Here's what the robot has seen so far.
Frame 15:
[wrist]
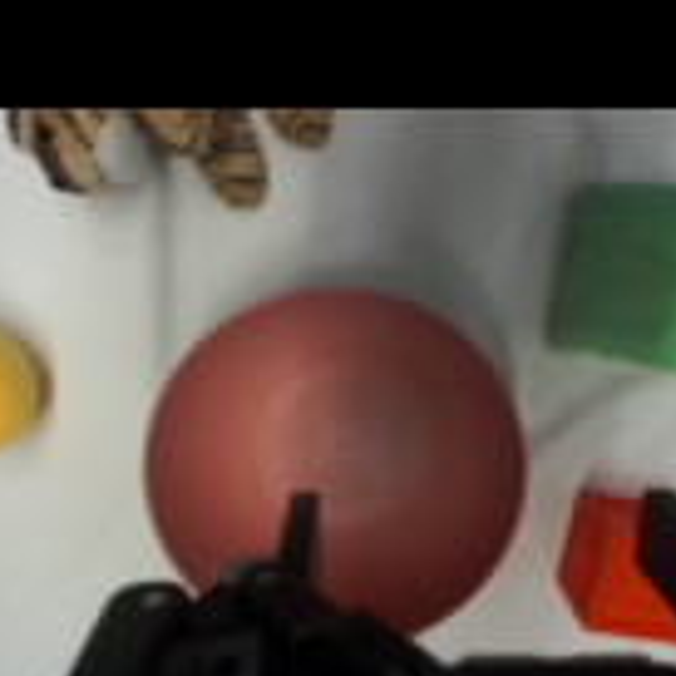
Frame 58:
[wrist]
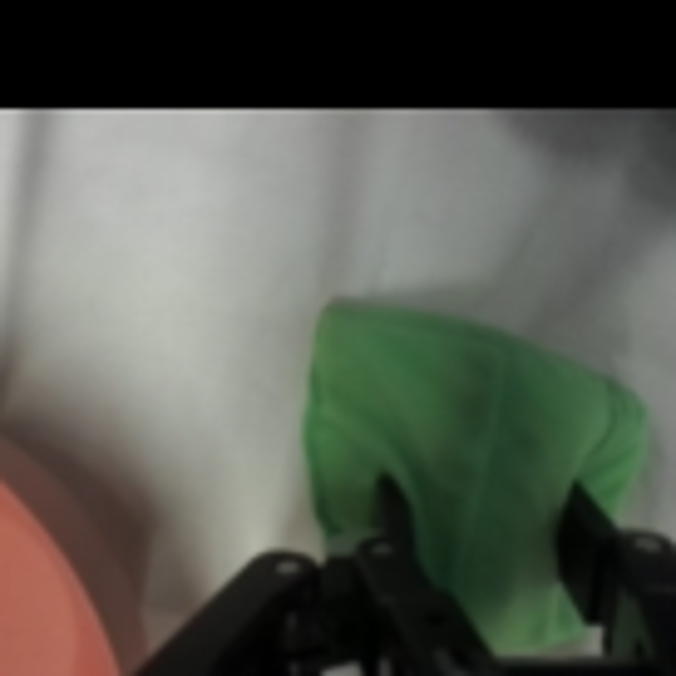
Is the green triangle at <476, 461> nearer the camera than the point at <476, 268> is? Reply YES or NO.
YES
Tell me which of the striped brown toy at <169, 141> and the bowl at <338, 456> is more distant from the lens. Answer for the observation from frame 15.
The bowl is further.
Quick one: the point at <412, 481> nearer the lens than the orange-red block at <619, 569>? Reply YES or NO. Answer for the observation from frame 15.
NO
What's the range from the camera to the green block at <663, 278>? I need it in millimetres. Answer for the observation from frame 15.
Estimated at 263 mm.
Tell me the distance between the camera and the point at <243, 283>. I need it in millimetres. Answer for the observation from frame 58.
Roughly 185 mm.
